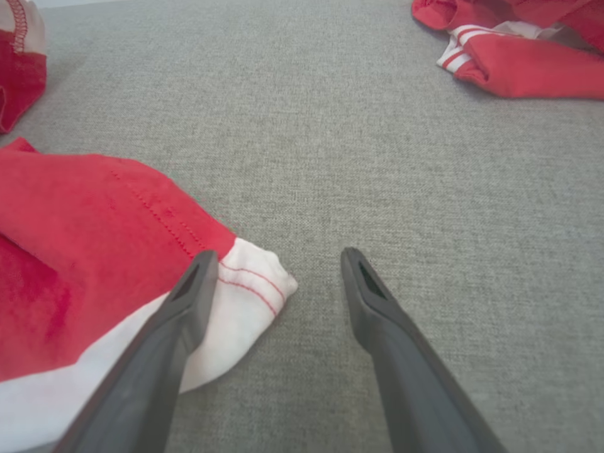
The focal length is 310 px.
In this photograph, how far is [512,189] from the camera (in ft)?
0.440

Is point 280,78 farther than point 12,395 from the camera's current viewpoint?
Yes

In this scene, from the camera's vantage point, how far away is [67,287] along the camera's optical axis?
94 mm

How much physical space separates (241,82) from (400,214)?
121mm

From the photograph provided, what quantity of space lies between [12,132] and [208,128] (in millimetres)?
108

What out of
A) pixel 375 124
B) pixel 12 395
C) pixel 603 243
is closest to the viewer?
pixel 12 395

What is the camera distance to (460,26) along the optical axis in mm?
205

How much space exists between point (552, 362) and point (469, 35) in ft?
0.559

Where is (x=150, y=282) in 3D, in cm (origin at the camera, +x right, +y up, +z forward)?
(-4.8, -1.8, 9.6)

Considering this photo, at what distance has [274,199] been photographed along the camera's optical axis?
0.426 feet

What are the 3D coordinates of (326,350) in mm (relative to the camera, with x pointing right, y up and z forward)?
(8, -39, 96)

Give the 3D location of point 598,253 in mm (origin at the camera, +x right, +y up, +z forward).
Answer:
(111, -10, 116)

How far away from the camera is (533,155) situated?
5.77 inches

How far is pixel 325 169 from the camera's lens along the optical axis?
140 millimetres

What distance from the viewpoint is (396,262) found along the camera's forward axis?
113 mm

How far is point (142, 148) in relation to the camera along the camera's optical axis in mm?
148

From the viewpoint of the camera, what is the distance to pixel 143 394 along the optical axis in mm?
58

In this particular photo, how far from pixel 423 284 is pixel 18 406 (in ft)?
0.428

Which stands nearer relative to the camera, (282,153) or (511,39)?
(282,153)

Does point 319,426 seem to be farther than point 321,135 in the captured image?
No

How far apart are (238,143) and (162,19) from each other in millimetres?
181

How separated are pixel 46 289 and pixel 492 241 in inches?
6.18

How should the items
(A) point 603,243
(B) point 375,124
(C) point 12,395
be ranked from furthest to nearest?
(B) point 375,124, (A) point 603,243, (C) point 12,395
